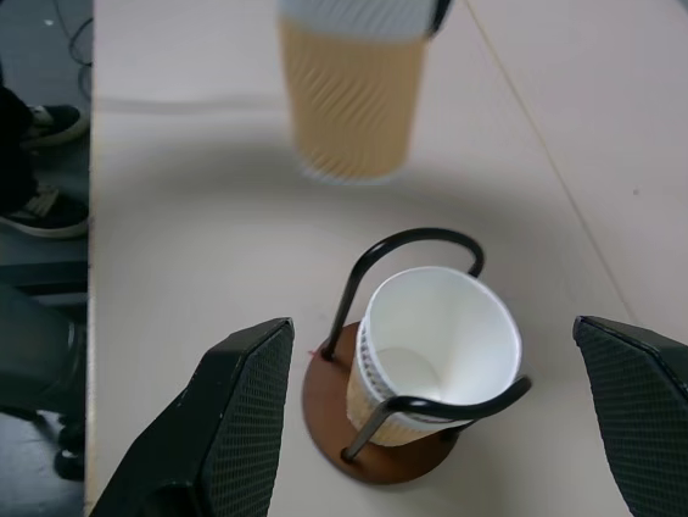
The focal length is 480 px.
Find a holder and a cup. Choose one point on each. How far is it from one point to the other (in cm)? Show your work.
Holder: pixel (325, 411), depth ~ 29.5 cm
Cup: pixel (440, 338), depth ~ 26.9 cm
Offset in the image plane ~ 8.2 cm
Depth offset = 29.5 - 26.9 = 2.6 cm
Total distance = sqrt(offset in the image plane**2 + depth offset**2) = sqrt(8.2**2 + 2.6**2) = 8.6 cm
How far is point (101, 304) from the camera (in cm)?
30.0
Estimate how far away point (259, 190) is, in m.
0.369
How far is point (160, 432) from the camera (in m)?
0.064
